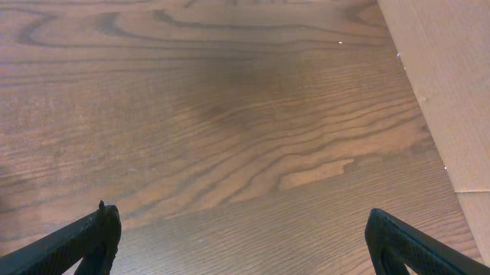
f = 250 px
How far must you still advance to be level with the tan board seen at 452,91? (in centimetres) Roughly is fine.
29cm.
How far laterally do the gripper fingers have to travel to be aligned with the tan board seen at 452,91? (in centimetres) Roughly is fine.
Right by 31cm.
